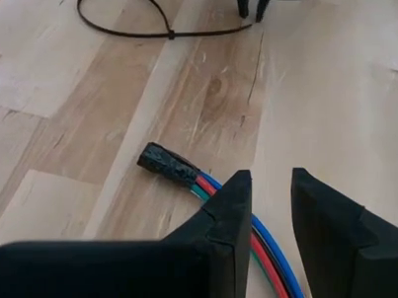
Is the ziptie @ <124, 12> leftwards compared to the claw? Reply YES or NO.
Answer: YES
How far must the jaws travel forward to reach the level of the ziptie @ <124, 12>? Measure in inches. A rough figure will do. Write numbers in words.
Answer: seven inches
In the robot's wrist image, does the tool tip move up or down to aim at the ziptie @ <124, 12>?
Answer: up
